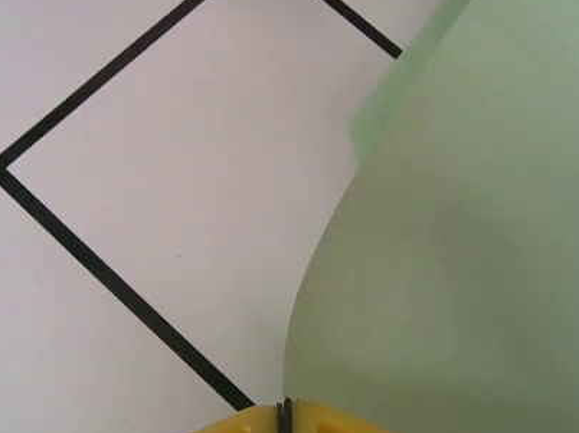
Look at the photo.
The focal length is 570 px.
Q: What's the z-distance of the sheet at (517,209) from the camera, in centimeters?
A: 14.9 centimeters
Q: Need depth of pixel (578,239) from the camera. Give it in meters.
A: 0.150 meters
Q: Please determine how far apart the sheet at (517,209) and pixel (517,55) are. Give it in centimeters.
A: 4.3 centimeters
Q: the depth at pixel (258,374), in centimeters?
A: 13.3 centimeters
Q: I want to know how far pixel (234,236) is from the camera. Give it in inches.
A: 5.6 inches
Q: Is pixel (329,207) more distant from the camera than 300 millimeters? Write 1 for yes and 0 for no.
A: 0
